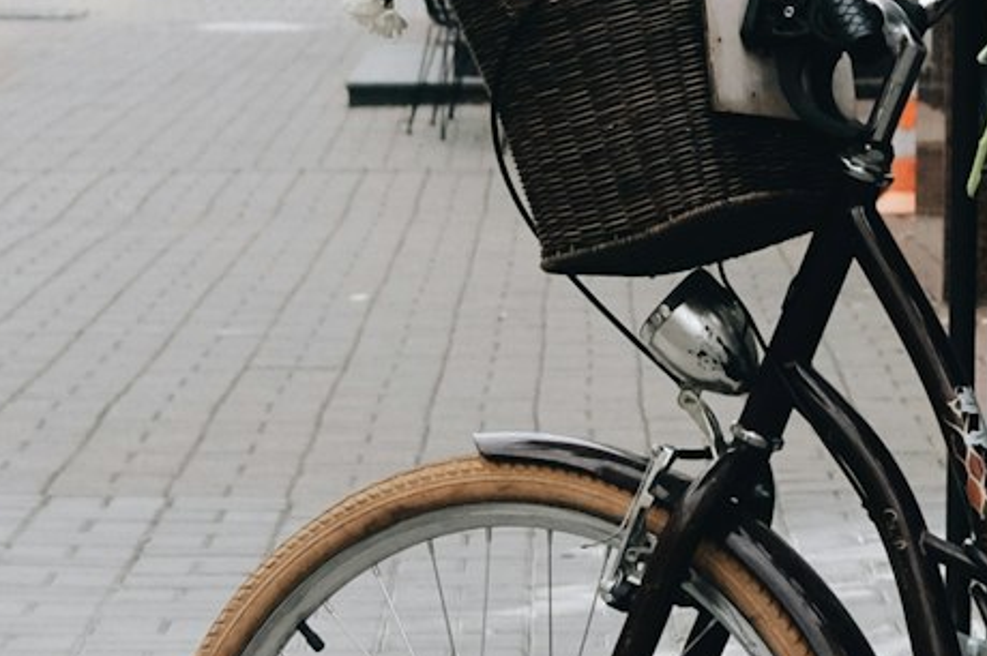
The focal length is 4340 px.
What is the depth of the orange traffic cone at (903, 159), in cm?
1374.6
